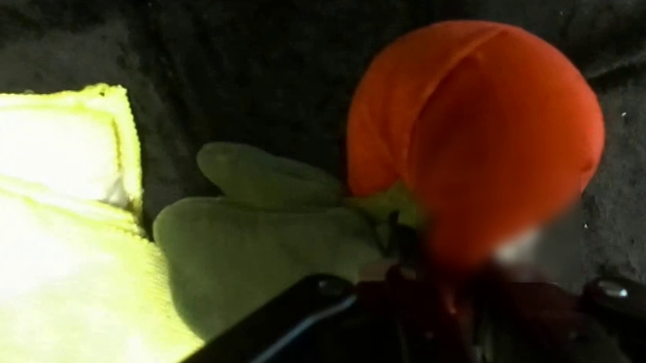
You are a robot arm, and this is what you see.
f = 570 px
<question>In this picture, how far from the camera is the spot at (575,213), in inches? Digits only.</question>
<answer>11.1</answer>
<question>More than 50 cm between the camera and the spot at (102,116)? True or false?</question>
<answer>false</answer>
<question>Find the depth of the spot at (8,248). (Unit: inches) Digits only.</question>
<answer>8.4</answer>
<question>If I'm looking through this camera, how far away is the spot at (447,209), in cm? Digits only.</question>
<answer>14.2</answer>
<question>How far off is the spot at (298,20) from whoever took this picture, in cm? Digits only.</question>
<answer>23.9</answer>
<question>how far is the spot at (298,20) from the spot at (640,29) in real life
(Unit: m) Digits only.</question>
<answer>0.159</answer>
